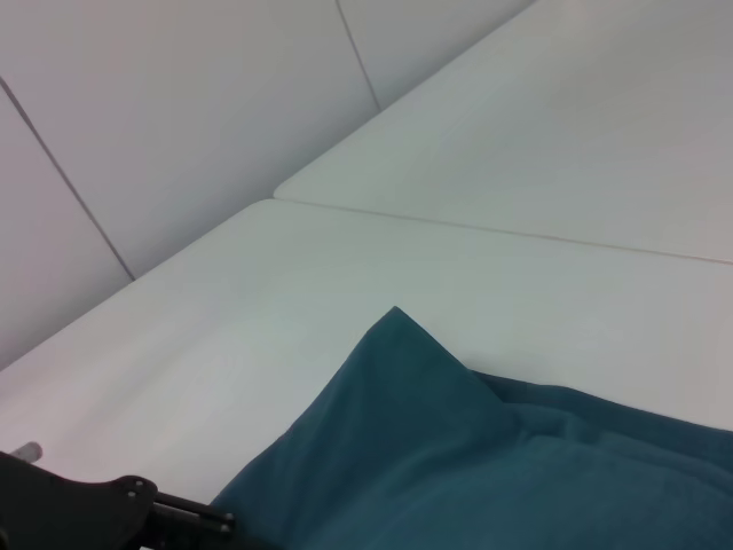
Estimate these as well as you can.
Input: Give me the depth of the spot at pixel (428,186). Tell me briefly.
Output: The distance from the camera to the spot at pixel (428,186) is 64.3 centimetres.
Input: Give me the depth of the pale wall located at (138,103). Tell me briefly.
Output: The distance from the camera to the pale wall located at (138,103) is 75.1 centimetres.
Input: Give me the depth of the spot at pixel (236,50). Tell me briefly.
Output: The distance from the camera to the spot at pixel (236,50) is 79.9 centimetres.
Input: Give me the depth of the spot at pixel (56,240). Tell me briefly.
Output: The distance from the camera to the spot at pixel (56,240) is 73.5 centimetres.
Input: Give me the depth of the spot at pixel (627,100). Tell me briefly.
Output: The distance from the camera to the spot at pixel (627,100) is 62.4 centimetres.
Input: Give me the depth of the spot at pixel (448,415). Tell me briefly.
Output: The distance from the camera to the spot at pixel (448,415) is 36.3 centimetres.
